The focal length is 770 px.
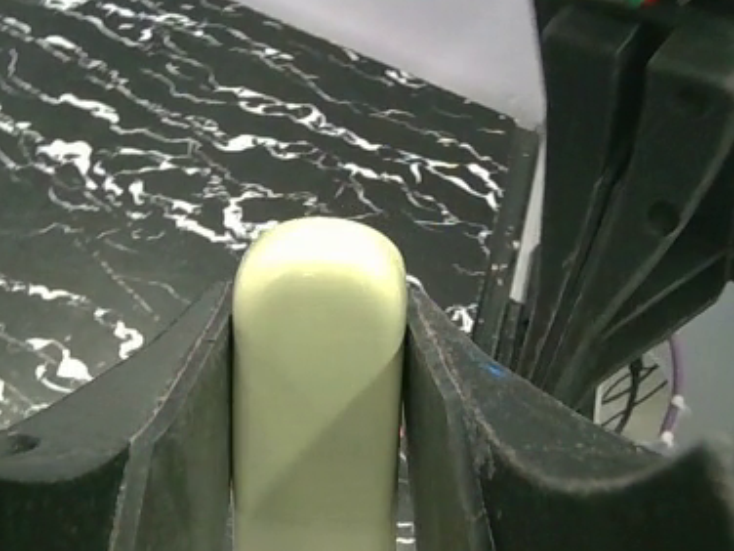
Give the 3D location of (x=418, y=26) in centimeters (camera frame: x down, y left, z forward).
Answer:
(-24.8, -5.1, 74.9)

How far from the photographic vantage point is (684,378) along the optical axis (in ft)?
2.138

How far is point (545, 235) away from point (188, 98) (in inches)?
20.11

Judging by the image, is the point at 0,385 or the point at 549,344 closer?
the point at 549,344

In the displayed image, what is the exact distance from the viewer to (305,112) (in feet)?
2.270

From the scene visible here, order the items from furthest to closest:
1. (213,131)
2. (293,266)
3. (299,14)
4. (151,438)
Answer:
1. (299,14)
2. (213,131)
3. (293,266)
4. (151,438)

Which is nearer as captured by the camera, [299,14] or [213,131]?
[213,131]

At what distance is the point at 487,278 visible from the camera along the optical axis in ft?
2.126

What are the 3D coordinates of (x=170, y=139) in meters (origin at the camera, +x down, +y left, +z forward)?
(-0.114, 0.165, 0.628)

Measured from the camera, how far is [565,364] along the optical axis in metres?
0.220

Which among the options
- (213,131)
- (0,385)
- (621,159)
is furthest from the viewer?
(213,131)

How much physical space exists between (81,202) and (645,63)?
477 millimetres

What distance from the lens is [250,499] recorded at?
0.128 meters

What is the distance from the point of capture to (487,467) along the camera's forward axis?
72 millimetres

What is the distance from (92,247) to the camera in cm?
55.2

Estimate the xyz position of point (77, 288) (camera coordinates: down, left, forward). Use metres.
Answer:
(0.009, 0.204, 0.530)

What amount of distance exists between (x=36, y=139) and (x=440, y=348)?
1.850 ft

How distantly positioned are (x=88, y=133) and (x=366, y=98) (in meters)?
0.261

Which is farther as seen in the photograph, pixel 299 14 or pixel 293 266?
pixel 299 14

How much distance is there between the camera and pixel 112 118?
0.623 m

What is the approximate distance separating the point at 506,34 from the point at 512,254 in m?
0.222

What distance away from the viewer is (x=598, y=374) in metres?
0.231

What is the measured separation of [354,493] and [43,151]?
53.8 cm
